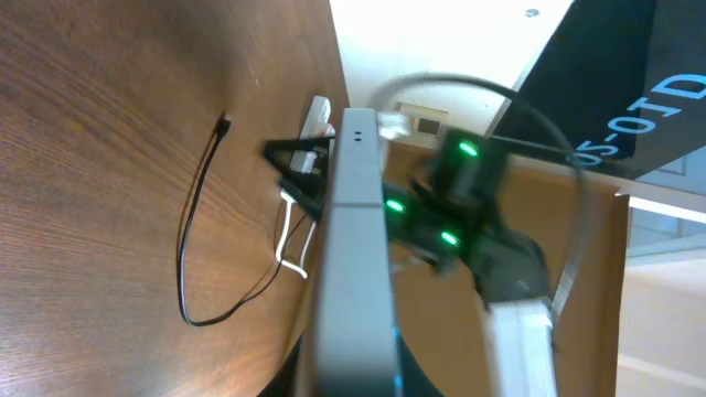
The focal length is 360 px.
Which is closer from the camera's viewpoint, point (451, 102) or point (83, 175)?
point (83, 175)

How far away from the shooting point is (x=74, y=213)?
25.0cm

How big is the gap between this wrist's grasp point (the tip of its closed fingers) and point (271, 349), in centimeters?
81.6

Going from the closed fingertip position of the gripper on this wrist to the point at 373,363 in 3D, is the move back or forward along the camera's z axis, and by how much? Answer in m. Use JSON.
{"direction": "back", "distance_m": 0.032}

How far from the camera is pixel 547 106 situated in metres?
0.783

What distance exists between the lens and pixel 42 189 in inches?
8.86

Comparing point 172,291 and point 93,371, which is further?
point 172,291

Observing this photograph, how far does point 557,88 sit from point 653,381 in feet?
5.493

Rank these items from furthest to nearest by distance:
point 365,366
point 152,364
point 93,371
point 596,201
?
point 596,201 > point 152,364 > point 93,371 > point 365,366

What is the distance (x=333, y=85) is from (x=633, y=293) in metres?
1.842

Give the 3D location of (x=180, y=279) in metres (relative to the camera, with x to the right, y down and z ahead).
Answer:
(-0.193, 0.090, 0.397)

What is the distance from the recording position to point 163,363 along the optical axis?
1.333ft

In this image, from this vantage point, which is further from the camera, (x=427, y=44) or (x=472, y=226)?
(x=427, y=44)

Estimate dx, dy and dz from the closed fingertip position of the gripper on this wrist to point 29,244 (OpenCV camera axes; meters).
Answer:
(-0.206, -0.005, 0.131)

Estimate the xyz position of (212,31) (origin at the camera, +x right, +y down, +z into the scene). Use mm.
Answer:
(-138, -163, 346)

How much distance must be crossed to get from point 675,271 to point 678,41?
168.1cm

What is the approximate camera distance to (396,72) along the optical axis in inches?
30.27

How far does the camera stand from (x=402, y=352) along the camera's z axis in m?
0.069

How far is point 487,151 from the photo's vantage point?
33.3 centimetres

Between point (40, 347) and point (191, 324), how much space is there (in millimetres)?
199

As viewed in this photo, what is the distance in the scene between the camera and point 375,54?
2.405 ft

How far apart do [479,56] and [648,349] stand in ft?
5.864

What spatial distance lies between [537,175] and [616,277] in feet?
1.048

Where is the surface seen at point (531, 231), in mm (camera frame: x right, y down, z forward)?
(479, 87, 965)

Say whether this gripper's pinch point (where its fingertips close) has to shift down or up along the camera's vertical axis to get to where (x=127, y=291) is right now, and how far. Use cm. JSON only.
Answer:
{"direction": "down", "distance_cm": 5.1}

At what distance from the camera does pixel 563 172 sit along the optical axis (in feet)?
3.312

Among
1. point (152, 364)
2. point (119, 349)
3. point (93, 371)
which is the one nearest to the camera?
point (93, 371)
